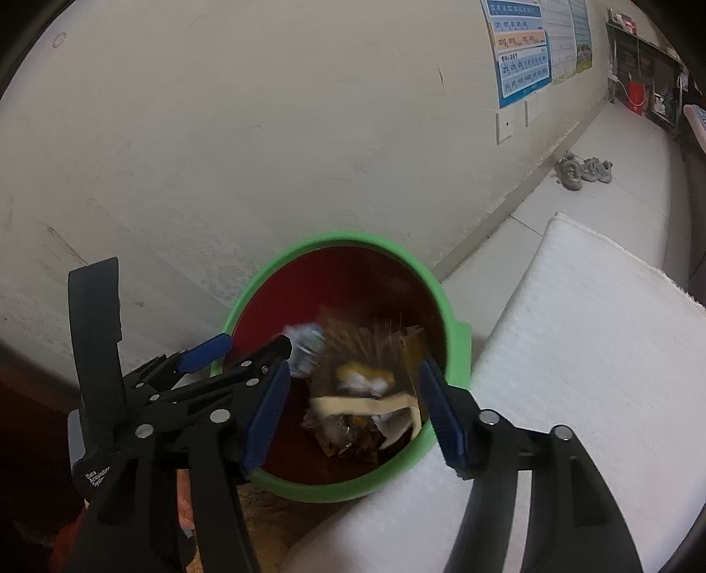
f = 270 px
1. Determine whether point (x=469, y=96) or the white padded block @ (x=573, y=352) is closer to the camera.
the white padded block @ (x=573, y=352)
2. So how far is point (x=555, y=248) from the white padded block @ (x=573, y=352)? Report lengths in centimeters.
10.5 centimeters
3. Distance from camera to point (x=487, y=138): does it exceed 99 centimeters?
no
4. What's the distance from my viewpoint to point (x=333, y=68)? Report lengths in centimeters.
25.6 centimeters
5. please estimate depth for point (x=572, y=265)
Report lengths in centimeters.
19.4 centimeters
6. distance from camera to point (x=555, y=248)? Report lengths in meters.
0.209 meters
